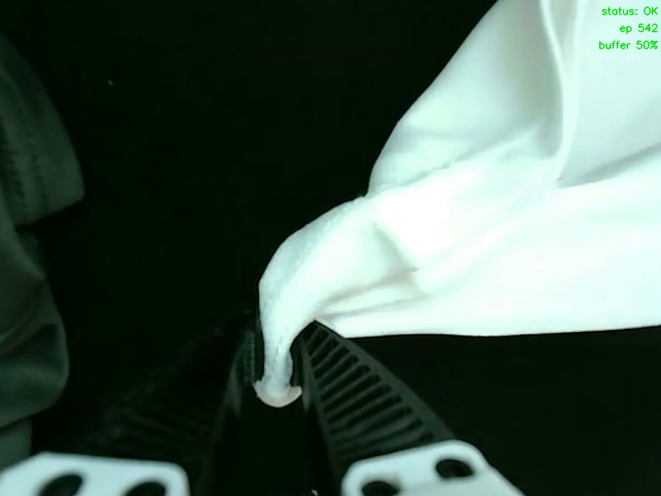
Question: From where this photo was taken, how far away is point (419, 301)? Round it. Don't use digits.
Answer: fifteen centimetres

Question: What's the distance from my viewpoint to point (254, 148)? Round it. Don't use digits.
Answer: fifteen centimetres

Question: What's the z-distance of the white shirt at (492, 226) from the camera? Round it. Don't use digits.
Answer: fourteen centimetres

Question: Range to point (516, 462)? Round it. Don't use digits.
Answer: nineteen centimetres

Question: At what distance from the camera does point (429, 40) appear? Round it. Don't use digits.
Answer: fourteen centimetres

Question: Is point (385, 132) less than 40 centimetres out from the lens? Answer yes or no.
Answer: yes

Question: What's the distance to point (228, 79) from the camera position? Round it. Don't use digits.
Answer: fourteen centimetres

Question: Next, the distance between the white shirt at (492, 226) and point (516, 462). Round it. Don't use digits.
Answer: ten centimetres

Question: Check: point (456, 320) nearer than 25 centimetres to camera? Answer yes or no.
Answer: yes

